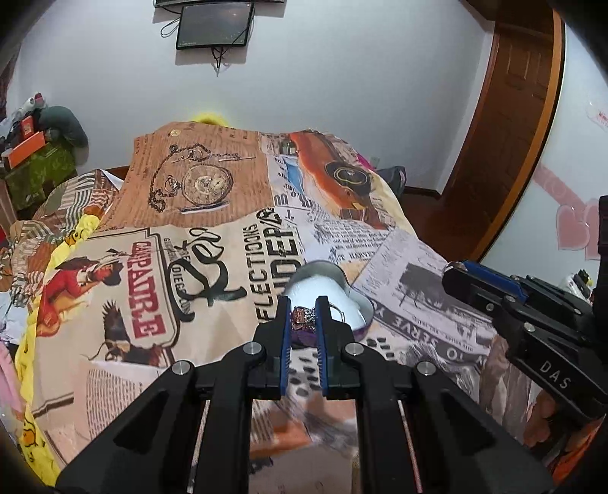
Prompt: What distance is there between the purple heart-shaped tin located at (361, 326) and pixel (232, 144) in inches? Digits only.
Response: 25

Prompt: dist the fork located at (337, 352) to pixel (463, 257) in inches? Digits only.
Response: No fork in this image

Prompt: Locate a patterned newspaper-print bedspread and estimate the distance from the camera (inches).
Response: (213, 243), 13 inches

